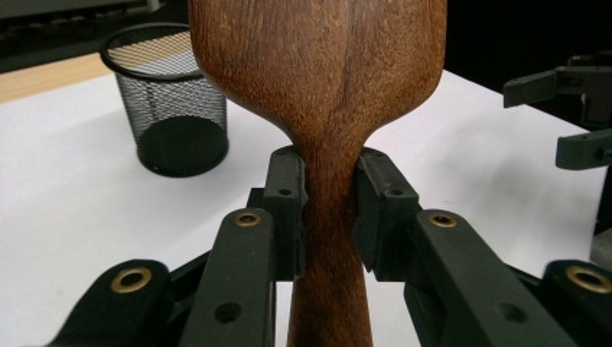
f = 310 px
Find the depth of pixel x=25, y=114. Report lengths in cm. 30.2 centimeters.
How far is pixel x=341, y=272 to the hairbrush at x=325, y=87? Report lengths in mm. Straight line: 52 millimeters.
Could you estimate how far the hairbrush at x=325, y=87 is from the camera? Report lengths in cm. About 8.4 centimeters.
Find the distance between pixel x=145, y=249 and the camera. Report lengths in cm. That's 22.4 centimeters.
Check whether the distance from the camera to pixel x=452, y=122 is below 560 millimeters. yes
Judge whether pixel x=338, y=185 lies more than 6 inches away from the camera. no
